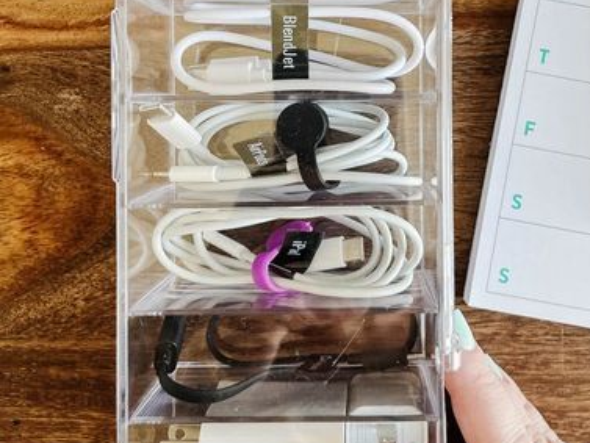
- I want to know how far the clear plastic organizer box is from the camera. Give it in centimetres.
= 45.6
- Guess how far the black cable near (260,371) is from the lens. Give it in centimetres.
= 47.9
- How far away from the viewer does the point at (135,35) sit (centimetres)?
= 46.5
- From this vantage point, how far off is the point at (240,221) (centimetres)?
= 46.0
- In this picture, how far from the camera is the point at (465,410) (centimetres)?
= 48.1
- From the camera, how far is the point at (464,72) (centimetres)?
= 51.5
